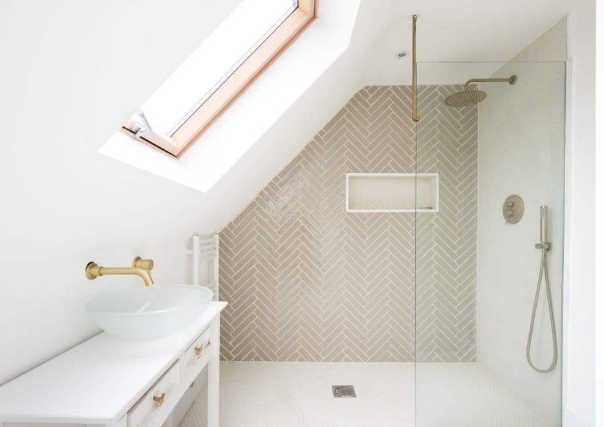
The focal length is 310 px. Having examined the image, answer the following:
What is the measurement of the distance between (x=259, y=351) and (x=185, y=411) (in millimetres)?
801

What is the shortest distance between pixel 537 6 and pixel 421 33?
603 millimetres

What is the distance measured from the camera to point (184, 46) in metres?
0.76

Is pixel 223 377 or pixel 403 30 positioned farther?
pixel 223 377

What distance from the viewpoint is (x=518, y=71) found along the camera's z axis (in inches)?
68.6

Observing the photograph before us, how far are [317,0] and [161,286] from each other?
1.53 m

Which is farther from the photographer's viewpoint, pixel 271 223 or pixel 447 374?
pixel 271 223

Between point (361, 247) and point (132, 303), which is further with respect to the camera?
point (361, 247)

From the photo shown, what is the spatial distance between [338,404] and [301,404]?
25 centimetres

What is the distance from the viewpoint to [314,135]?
2.70 meters

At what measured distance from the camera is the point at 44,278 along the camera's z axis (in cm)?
100

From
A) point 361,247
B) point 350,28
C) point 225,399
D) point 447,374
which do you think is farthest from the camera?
point 361,247

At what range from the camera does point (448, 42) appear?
207 centimetres

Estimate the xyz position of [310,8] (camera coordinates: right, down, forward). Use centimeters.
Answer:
(4, -99, 153)

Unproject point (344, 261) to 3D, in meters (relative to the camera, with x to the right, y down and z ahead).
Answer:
(0.37, 0.41, 2.69)

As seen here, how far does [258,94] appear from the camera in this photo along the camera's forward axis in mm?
1678

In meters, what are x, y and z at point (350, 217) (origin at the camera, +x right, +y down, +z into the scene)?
(0.42, 0.04, 2.69)

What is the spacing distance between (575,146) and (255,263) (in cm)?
231

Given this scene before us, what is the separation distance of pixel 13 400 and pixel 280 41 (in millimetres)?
1674

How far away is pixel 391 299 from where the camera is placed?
8.75ft

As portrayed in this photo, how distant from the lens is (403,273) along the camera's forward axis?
2.67m

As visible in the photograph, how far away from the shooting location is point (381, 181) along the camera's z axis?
2732 millimetres

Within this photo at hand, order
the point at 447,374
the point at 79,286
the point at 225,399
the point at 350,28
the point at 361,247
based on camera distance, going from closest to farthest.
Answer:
the point at 79,286 → the point at 350,28 → the point at 447,374 → the point at 225,399 → the point at 361,247
